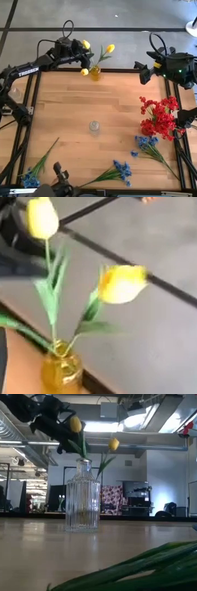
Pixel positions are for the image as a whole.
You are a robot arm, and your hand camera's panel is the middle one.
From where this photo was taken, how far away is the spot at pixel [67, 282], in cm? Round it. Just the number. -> 211
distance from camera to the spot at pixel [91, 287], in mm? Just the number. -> 2108
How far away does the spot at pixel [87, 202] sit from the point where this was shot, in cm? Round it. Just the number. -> 286
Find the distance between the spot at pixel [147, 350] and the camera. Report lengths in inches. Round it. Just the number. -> 71
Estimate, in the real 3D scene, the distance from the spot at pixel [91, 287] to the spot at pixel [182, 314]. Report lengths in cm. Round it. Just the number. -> 52
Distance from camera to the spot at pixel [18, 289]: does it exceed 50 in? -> yes
